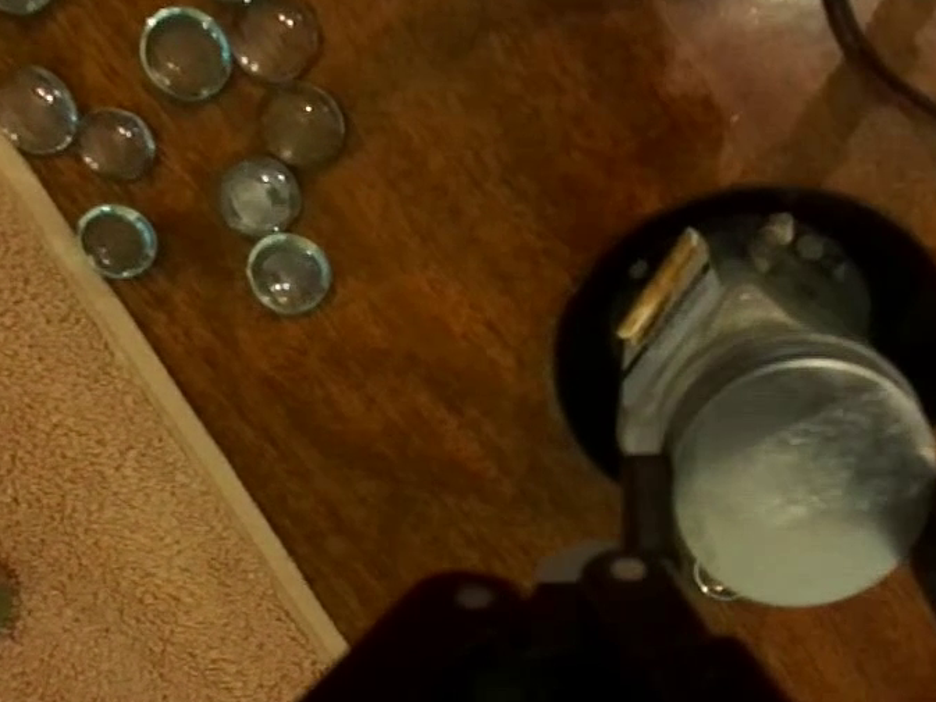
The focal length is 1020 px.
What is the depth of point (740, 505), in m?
0.163
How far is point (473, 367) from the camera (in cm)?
27.4
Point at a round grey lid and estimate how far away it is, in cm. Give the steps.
Location: (804, 444)
Opposite edges: (795, 339), (815, 603)
Size in the image = sqrt((815 - 795)^2 + (603 - 339)^2) = 265 px
True size: about 4.3 cm
Depth = focal length * true size / size in the image = 1020 * 4.3 / 265 = 16.6 cm
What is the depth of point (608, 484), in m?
0.287
